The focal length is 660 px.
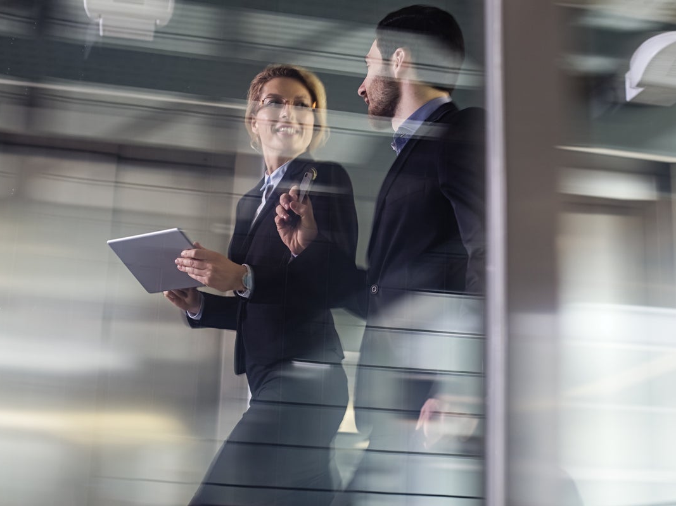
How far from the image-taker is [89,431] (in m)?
1.02

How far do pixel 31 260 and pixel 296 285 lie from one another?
0.43m

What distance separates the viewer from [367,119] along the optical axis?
121cm

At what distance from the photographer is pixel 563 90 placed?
3.91 feet

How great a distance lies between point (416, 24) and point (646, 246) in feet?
1.99

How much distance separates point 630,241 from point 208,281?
78cm

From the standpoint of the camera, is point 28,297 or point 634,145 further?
point 634,145

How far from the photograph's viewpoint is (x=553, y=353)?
1.12m

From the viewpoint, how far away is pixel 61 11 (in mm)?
1119

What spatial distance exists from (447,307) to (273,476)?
41 centimetres

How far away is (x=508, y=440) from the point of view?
108cm

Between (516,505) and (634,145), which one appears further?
(634,145)

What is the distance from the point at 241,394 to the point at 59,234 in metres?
0.39

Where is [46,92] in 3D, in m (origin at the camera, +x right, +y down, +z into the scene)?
(-0.48, -0.26, 1.09)

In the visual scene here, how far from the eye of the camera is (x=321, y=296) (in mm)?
1163

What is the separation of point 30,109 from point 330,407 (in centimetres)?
70

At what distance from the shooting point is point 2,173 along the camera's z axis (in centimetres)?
106

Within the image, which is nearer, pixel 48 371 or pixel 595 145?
pixel 48 371

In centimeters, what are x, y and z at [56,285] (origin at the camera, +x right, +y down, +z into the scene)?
(-44, 5, 105)

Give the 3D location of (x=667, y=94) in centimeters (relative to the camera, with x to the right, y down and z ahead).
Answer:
(66, -32, 131)

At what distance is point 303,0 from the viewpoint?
121 centimetres
